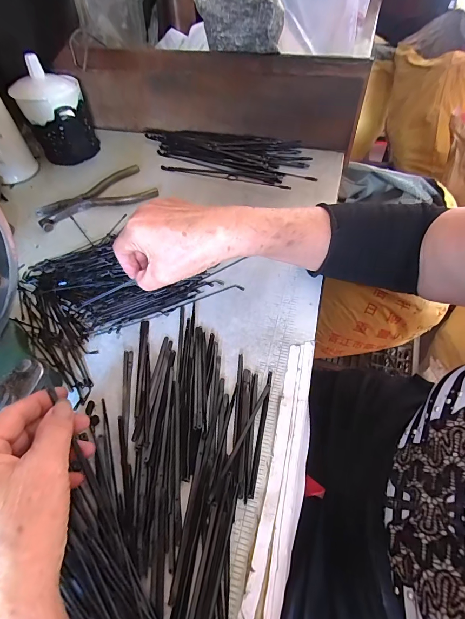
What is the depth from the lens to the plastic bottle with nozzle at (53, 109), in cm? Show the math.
Edge pixels: (24, 53), (88, 159)
Actual size across the line of sight ≈ 18.1 cm
Size in the image = √((88 - 24)² + (159 - 53)²) = 124 px
Focal length ≈ 320 px
Distance = focal length × actual size / size in the image = 320 × 18.1 / 124 = 46.7 cm
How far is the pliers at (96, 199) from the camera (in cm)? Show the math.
Edge pixels: (40, 225), (156, 188)
Actual size across the line of sight ≈ 17.0 cm
Size in the image = √((156 - 40)² + (225 - 188)²) = 122 px
Distance = focal length × actual size / size in the image = 320 × 17.0 / 122 = 44.6 cm
